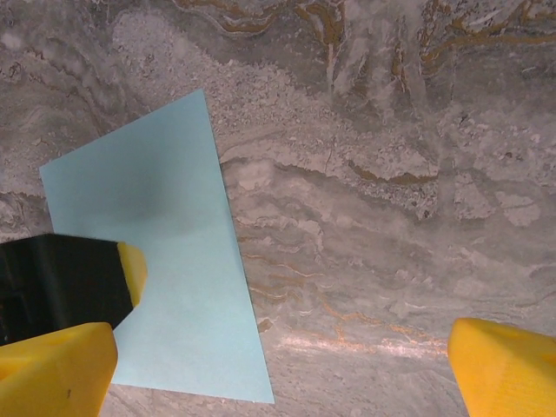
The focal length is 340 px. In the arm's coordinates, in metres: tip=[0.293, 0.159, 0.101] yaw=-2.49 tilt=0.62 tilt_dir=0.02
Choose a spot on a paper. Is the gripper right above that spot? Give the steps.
Paper: pixel (143, 187)
Where the gripper would land: (369, 265)
Error right in the picture ≈ -0.156 m
Error up in the picture ≈ 0.039 m
Picture right, in the arm's axes = (cos(yaw), sin(yaw)) = (cos(-2.49), sin(-2.49)) = (-0.795, -0.606)
Picture up, in the arm's axes = (-sin(yaw), cos(yaw)) = (0.606, -0.795)
Move = error right × picture right + error up × picture up = -0.156 × (-0.795, -0.606) + 0.039 × (0.606, -0.795) = (0.148, 0.064) m
Target = tip + move = (0.293, 0.159) + (0.148, 0.064) = (0.441, 0.223) m
Length of the move = √(0.148² + 0.064²) = 0.161 m
Lined up (within 0.02 m)? 0.161 ≥ 0.02, so no
